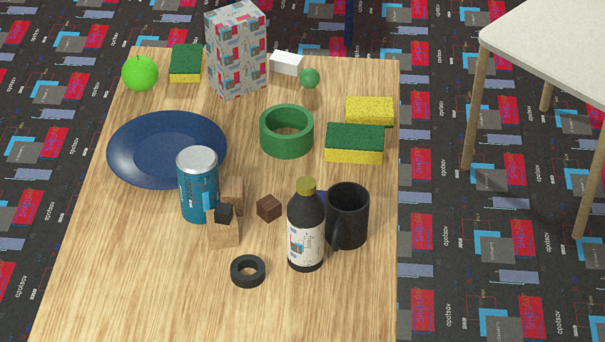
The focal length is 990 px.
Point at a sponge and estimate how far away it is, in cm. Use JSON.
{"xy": [186, 63], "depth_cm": 187.9}
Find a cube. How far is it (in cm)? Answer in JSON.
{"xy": [269, 208], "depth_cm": 159.3}
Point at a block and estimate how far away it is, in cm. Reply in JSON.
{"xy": [223, 213], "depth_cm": 152.8}
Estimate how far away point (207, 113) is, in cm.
181.3
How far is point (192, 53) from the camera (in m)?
1.904
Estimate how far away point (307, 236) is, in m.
1.475
